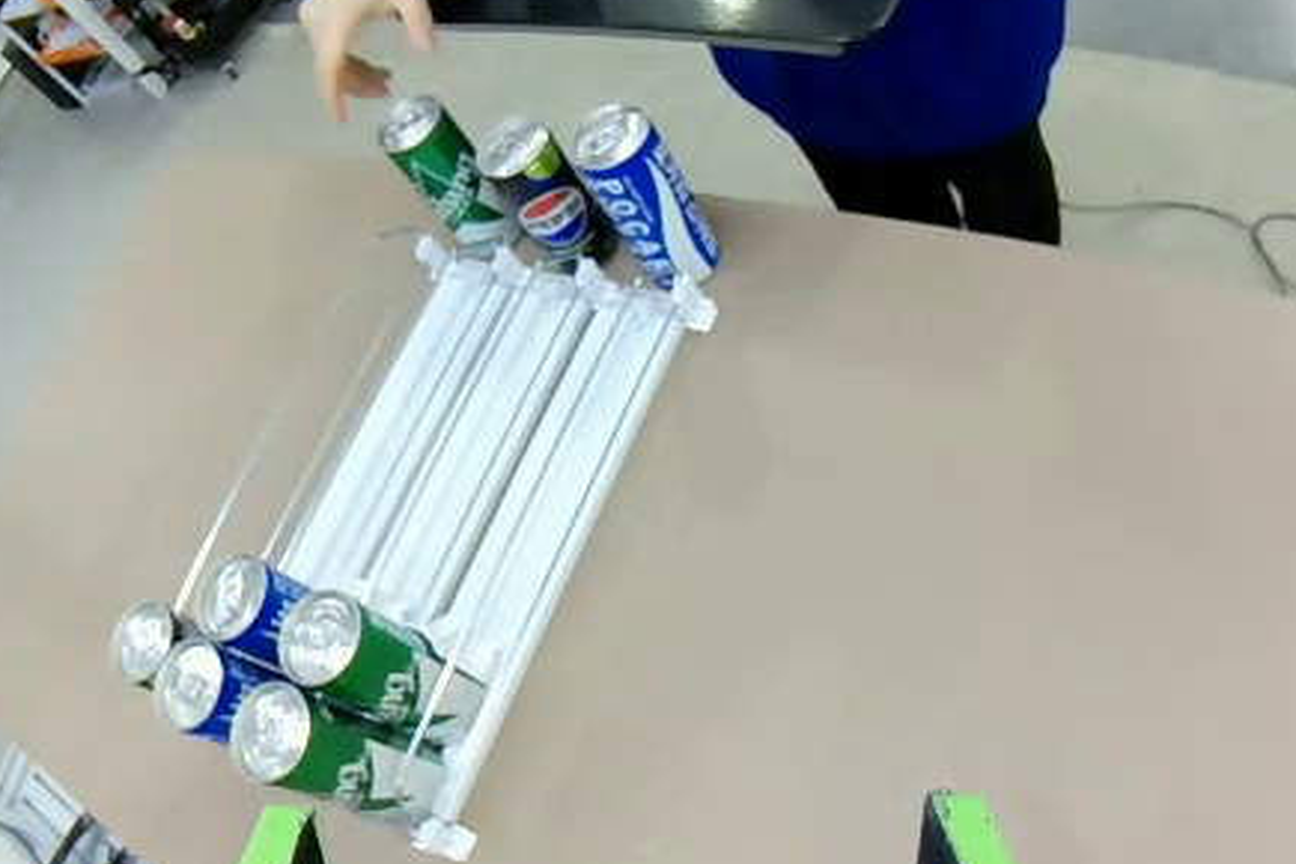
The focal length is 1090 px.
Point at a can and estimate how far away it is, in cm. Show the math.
Position in the image: (624, 159)
Edges: (608, 217), (681, 176)
Size in the image = √((681 - 608)² + (217 - 176)²) = 84 px
Real size ≈ 5.1 cm
Depth = focal length × real size / size in the image = 1090 × 5.1 / 84 = 66.2 cm
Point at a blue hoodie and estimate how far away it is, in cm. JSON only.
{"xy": [954, 75], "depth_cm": 85.7}
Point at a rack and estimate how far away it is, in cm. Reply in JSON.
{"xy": [445, 507], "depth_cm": 70.8}
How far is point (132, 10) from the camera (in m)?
2.51
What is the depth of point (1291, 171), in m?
1.51
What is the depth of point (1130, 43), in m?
1.73
